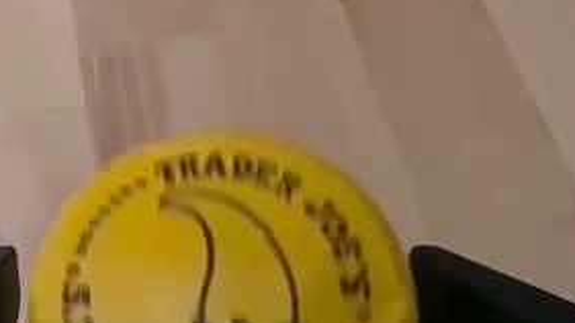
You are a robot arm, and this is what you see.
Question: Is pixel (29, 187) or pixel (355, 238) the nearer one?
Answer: pixel (355, 238)

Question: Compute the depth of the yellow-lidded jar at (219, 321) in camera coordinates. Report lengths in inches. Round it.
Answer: 3

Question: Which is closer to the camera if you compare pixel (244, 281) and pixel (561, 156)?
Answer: pixel (244, 281)

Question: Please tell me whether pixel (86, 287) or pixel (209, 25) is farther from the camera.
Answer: pixel (209, 25)

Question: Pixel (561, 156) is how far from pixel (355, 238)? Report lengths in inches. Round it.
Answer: 6

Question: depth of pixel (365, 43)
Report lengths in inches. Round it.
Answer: 9

